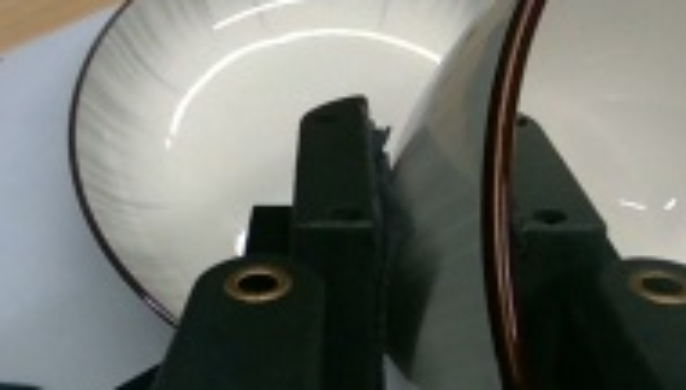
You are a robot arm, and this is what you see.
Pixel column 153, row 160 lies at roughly 10 in from the camera.
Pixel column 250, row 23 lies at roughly 11 in from the camera.
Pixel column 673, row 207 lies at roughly 5 in from the camera.
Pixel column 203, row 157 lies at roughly 10 in from the camera.
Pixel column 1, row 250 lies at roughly 9 in from the camera.
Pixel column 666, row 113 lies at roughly 5 in from the camera.
